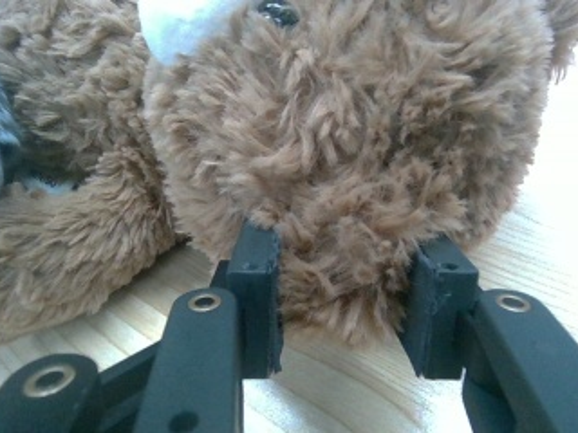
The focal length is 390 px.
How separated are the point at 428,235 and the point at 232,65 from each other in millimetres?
59

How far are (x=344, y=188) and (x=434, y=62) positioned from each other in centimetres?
3.1

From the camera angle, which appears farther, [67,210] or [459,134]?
[67,210]

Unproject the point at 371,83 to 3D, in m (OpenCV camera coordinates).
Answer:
(0.017, -0.028, 0.082)

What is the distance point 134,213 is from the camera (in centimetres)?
15.8

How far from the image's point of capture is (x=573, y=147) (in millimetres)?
181

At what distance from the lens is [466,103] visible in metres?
0.08

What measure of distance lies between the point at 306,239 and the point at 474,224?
39 millimetres

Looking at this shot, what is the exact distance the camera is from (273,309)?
0.256ft

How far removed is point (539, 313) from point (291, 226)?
0.05 metres

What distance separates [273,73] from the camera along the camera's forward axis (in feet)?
0.29

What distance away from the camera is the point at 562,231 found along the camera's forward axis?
15.0cm

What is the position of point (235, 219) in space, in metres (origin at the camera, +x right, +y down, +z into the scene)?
(-0.013, 0.001, 0.096)

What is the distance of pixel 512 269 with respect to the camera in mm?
142

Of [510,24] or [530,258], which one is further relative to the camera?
[530,258]

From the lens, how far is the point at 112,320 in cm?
16.0

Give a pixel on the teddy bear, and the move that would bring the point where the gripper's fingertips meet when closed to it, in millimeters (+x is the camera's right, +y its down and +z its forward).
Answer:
(344,136), offset (-1, -24, -29)
